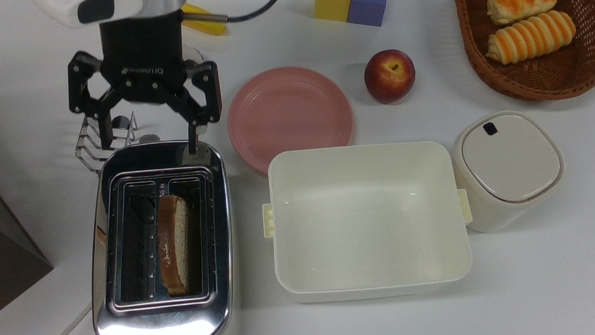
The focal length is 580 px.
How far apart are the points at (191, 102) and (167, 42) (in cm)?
9.1
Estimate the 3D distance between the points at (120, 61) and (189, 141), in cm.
12.1
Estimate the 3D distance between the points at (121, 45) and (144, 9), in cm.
4.6
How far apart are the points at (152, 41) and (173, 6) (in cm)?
3.8
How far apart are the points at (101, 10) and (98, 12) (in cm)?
0.2
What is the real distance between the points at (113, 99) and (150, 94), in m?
0.04
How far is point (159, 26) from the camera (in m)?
0.52
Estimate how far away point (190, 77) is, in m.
0.58
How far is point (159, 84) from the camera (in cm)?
56.8
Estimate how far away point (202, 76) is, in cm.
57.0
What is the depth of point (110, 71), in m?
0.57
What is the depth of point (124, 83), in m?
0.57
